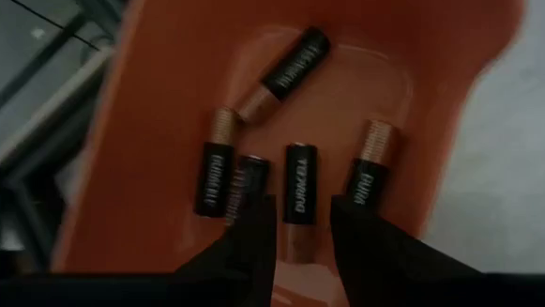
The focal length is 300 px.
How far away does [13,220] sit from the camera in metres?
0.16

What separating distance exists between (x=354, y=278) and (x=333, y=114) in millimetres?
76

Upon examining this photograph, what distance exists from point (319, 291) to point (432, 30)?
114 mm

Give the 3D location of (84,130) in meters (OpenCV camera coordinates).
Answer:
(-0.099, -0.012, 0.159)

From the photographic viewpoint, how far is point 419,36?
110 mm

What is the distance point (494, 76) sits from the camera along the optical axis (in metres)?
0.12

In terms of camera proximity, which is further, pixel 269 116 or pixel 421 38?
pixel 269 116

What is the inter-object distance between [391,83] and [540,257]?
9.0cm

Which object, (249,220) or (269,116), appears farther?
(269,116)

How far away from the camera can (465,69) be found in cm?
9.4

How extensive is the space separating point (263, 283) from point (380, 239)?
0.097 ft

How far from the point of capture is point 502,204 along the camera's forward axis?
0.398ft

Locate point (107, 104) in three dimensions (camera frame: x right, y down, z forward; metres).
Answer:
(-0.058, -0.017, 0.107)

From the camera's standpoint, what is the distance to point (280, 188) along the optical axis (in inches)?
5.55

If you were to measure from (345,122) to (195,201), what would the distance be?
0.255ft

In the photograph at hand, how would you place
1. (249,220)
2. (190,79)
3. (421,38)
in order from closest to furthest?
1. (249,220)
2. (421,38)
3. (190,79)

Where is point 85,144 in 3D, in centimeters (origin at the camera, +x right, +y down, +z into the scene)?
(-10.3, -0.5, 16.7)

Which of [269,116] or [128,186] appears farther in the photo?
[269,116]

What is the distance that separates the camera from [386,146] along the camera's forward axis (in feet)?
0.41

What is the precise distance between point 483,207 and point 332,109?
7.4cm

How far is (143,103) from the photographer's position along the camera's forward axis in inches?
4.63

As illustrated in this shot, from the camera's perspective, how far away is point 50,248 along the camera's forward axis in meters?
0.15

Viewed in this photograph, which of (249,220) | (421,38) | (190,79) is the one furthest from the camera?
(190,79)
